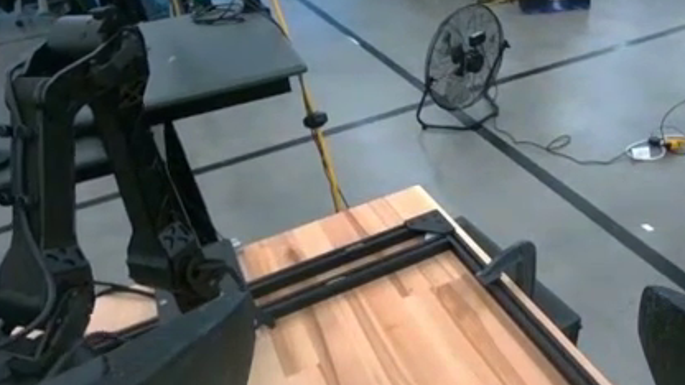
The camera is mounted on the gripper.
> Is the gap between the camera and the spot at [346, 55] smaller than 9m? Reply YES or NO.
YES
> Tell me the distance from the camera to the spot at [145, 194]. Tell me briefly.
That's 0.61m.
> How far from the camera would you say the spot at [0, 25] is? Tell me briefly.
Maybe 5.27m.
